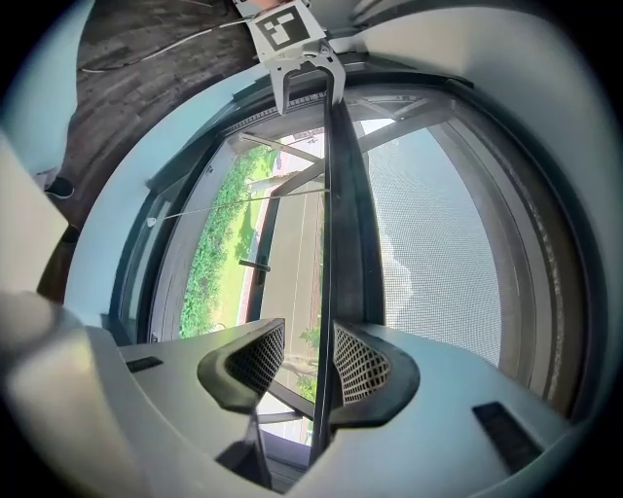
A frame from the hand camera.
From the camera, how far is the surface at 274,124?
I'd say 39.5 cm.
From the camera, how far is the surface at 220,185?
I'd say 45.0 cm.
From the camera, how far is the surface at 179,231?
I'd say 29.4 cm.
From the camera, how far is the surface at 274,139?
I'd say 45.7 cm.
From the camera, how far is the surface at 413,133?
I'd say 33.3 cm.
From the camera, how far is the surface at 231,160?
I'd say 48.3 cm.
